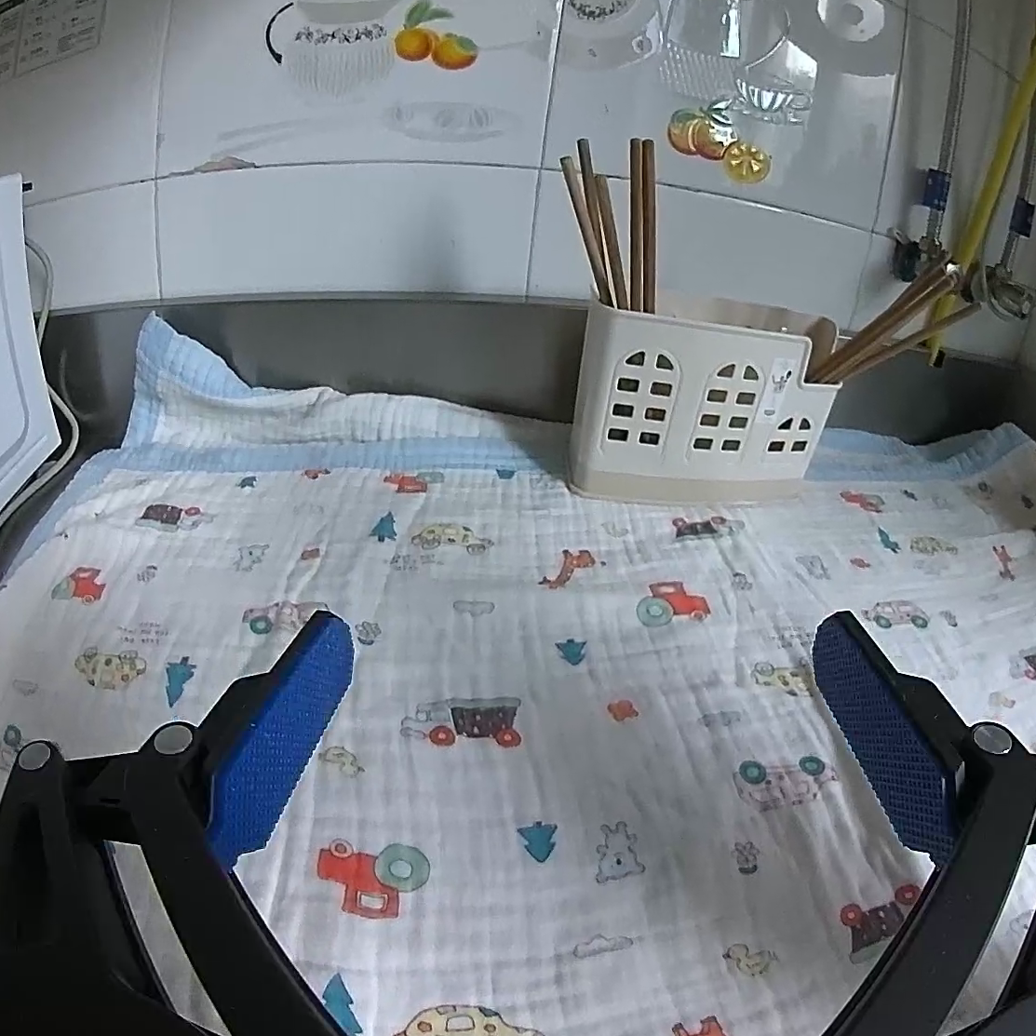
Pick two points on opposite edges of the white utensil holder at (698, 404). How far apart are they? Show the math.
Physical size ≈ 15.5 cm
Opposite edges: (695, 502), (716, 299)
Apparent size = sqrt((716 - 695)^2 + (502 - 299)^2) = 204 px
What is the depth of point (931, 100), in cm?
42.7
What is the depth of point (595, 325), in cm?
36.5
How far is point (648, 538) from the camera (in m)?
0.387
